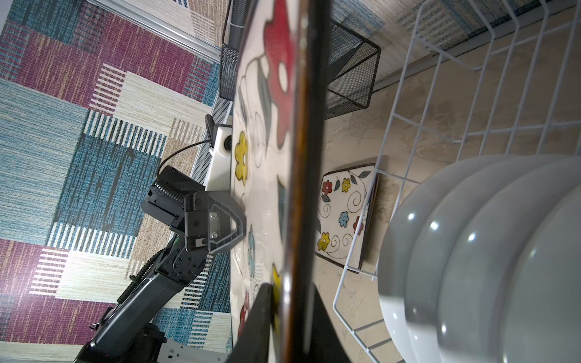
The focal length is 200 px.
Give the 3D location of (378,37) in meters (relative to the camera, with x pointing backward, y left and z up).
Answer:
(-0.432, -0.194, 0.282)

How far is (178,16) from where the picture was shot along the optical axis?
1.887 ft

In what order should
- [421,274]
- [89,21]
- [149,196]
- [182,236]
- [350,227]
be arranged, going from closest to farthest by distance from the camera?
[421,274] → [149,196] → [182,236] → [350,227] → [89,21]

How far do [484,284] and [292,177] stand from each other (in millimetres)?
129

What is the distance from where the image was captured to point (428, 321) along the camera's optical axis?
0.139m

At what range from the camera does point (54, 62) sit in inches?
22.49

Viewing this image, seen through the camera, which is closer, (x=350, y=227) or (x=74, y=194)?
(x=350, y=227)

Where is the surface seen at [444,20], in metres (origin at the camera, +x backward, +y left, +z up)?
(-0.351, -0.271, 0.257)

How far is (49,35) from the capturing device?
1.849 feet

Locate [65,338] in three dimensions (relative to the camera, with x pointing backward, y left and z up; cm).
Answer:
(-62.6, 68.3, -46.0)

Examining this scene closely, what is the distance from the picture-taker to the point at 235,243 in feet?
0.621

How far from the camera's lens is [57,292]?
0.612 m

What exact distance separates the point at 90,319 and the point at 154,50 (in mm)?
824

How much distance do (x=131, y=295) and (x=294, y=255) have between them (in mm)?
385

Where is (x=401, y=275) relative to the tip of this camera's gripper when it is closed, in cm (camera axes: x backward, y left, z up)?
(-6.1, -8.8, -1.8)

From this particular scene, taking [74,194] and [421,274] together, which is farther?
[74,194]

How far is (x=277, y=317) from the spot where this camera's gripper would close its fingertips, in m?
0.023

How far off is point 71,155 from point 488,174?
899 mm

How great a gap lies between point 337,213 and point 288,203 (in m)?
0.460

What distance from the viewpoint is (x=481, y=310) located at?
112mm

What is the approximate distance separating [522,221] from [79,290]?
3.196 feet

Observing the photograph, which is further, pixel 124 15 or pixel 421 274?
pixel 124 15

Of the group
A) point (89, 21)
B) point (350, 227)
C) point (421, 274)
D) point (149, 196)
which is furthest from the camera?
point (89, 21)

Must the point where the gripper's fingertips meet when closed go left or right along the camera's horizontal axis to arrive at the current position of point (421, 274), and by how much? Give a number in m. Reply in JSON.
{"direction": "right", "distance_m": 0.095}

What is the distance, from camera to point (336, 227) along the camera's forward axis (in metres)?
0.490

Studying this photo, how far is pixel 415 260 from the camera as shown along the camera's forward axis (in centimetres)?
14.7

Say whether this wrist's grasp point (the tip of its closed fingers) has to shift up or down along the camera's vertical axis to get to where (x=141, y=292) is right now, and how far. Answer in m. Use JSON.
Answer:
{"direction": "down", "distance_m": 0.113}
